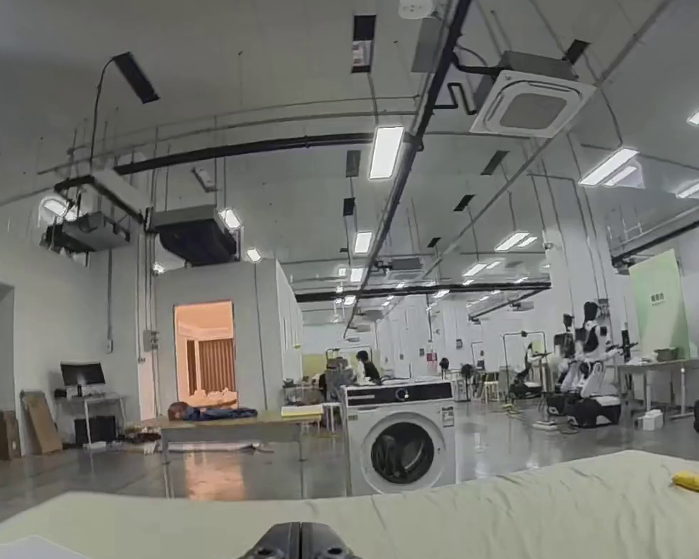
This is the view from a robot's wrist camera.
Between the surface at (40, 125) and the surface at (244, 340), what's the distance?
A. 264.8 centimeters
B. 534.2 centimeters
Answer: B
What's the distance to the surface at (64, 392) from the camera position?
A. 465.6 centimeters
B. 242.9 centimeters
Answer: A
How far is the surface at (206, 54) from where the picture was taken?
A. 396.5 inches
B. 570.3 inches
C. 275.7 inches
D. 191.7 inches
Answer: D
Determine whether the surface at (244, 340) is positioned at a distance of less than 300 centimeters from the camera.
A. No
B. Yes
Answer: A
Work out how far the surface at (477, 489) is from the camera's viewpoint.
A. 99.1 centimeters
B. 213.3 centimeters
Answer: A
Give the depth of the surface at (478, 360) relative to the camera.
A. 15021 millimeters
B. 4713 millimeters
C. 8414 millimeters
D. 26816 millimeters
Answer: C
